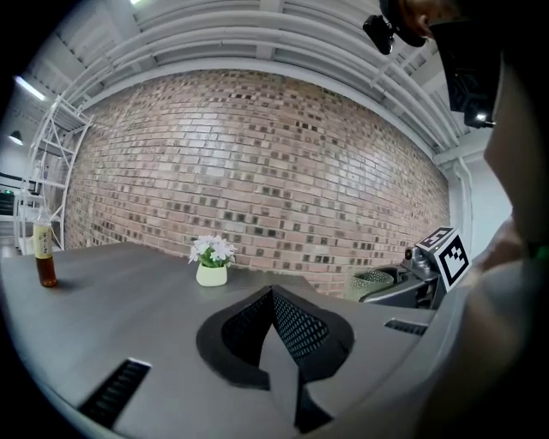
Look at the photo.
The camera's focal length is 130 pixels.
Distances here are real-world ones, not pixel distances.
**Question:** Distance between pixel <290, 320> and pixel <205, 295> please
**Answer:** Approx. 43.8 cm

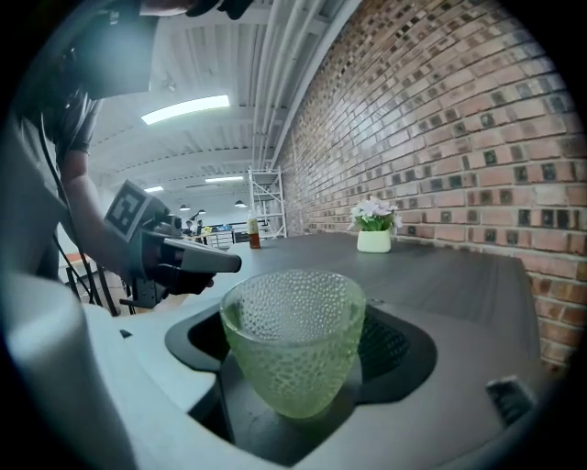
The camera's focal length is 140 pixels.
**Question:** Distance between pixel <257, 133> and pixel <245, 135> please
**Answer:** Approx. 81.3 cm

